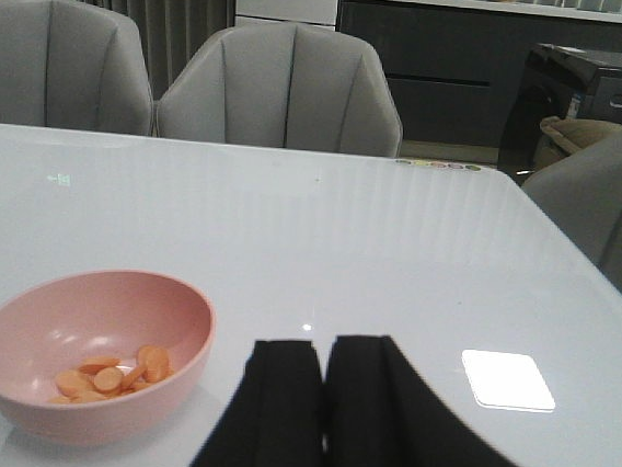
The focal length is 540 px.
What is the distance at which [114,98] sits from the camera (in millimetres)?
1063

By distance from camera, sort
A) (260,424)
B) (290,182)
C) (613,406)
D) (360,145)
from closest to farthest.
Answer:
(260,424) → (613,406) → (290,182) → (360,145)

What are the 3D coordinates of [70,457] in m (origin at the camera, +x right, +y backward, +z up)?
(-0.135, -0.306, -0.126)

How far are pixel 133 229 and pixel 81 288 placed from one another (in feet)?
0.69

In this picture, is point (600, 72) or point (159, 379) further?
point (600, 72)

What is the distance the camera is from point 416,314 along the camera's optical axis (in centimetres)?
47.0

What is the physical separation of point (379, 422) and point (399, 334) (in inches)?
14.37

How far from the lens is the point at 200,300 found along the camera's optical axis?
36.2 cm

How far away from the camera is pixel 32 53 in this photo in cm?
110.8

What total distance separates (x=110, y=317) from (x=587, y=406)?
339 millimetres

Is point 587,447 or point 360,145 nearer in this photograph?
point 587,447

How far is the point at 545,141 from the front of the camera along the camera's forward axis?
5.369ft

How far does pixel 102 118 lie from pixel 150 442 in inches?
35.78

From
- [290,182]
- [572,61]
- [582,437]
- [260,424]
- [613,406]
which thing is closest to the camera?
[260,424]

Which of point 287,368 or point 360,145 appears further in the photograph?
point 360,145

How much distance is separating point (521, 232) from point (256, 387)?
0.62 meters

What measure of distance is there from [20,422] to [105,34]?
3.224 feet

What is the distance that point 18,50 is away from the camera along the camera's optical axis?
3.597 ft

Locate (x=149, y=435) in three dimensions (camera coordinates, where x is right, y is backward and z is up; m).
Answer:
(-0.096, -0.323, -0.120)

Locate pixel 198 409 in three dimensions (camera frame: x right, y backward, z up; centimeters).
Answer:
(-7.1, -34.4, -11.2)

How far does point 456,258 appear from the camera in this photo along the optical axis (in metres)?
0.57

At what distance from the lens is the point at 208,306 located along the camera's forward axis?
352 mm

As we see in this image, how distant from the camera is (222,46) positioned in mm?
1099
